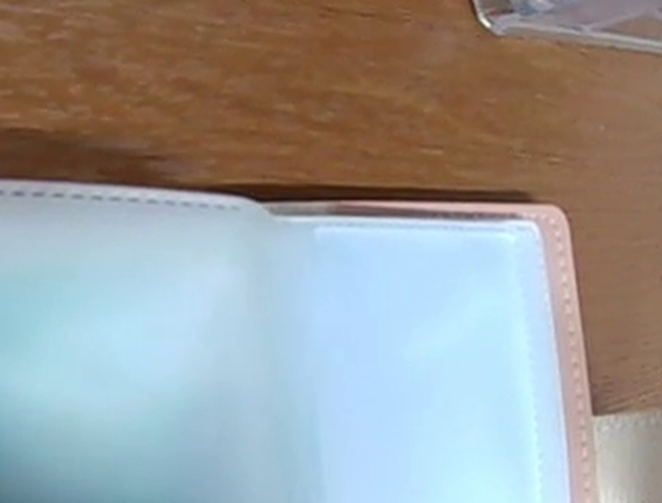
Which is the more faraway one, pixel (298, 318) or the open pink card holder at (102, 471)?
pixel (298, 318)
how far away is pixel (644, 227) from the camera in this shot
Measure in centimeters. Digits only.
19.1
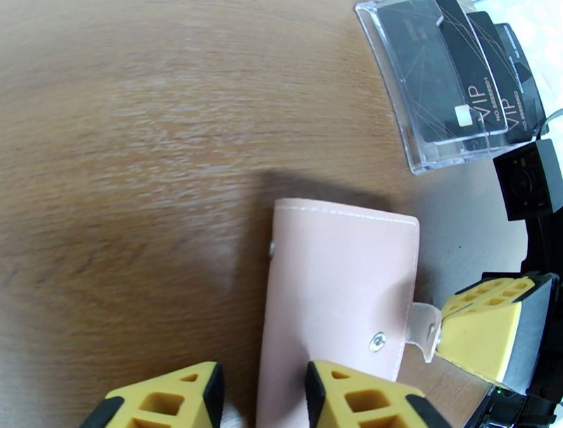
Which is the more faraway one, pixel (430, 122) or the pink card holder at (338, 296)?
pixel (430, 122)
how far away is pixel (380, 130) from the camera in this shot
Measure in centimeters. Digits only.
13.2
